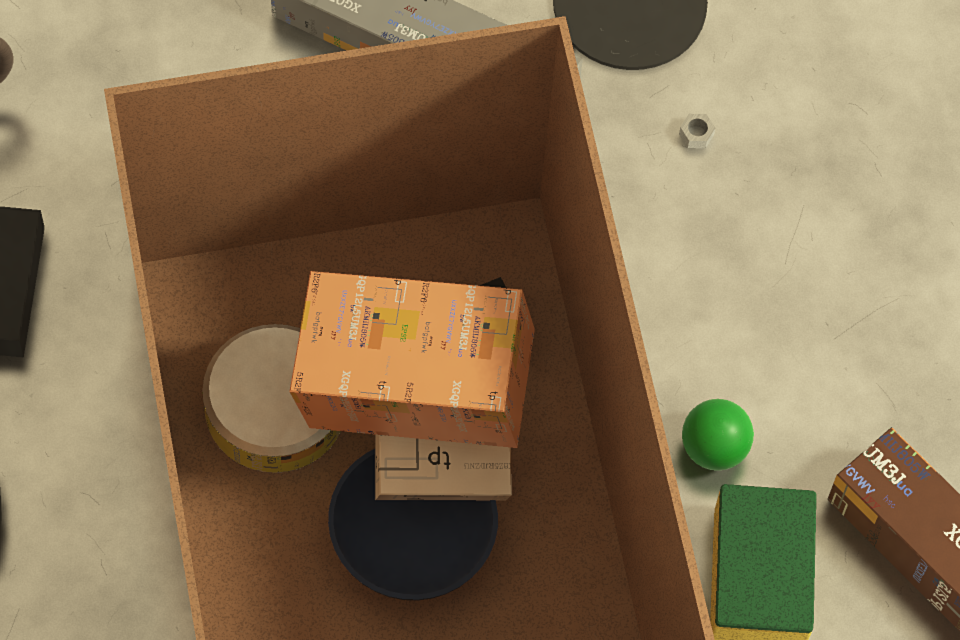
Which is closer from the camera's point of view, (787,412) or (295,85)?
(295,85)

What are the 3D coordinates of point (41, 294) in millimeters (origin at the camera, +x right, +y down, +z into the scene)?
(-268, -16, 1876)

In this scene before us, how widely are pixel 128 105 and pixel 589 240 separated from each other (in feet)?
0.885

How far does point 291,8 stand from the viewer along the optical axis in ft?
6.359

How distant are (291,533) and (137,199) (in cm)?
21.7

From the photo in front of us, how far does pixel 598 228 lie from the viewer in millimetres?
1694

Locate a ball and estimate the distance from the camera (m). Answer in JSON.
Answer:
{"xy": [717, 434], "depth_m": 1.807}

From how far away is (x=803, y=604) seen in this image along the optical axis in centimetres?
176.8

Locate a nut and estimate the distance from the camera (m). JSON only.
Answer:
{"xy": [699, 122], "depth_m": 1.933}

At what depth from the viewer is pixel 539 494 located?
182.9 centimetres

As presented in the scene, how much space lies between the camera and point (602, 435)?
5.945 ft

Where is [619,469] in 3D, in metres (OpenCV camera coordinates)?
(0.080, 0.086, 1.767)

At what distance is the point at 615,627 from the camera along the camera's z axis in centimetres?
179.6

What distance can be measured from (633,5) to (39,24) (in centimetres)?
38.0

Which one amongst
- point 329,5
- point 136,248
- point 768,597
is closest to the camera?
point 136,248

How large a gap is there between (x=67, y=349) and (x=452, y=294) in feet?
0.910

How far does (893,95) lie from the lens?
6.402ft

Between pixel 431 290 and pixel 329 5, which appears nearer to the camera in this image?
pixel 431 290

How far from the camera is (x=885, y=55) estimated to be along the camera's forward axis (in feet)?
6.441
